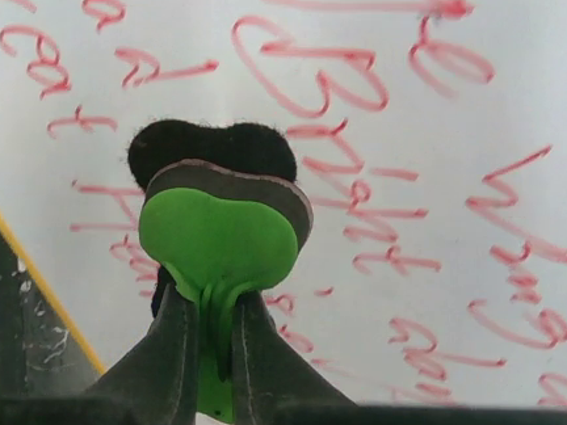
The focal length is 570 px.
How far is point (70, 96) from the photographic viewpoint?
0.231 m

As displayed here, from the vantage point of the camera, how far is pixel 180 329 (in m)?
0.106

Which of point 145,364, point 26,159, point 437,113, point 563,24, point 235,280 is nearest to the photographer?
point 145,364

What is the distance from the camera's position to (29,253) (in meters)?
0.276

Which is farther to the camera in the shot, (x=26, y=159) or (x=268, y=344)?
(x=26, y=159)

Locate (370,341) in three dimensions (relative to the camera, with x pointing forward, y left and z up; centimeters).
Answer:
(25.2, -3.7, -5.6)

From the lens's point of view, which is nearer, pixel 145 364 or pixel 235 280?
pixel 145 364

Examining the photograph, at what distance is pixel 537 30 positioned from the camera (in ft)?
0.600

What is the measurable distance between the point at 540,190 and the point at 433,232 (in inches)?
1.53

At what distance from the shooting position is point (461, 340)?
239 millimetres

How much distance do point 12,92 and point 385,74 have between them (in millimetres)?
156

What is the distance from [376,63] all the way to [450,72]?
0.080ft

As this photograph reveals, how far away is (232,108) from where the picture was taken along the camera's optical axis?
21.8 centimetres

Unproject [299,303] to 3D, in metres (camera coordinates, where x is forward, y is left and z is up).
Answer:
(0.251, -0.007, -0.040)

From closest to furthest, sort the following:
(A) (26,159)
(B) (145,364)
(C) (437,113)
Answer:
(B) (145,364) < (C) (437,113) < (A) (26,159)

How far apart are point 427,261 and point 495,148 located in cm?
5.1

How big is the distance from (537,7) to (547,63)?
0.059 feet

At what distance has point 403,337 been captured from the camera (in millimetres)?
247

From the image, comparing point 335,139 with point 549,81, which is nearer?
point 549,81

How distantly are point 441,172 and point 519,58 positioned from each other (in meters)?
0.045

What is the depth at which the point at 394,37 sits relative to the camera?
0.193m

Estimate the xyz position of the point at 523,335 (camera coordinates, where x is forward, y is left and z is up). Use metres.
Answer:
(0.230, -0.092, -0.048)

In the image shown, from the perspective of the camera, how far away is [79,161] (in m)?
0.245
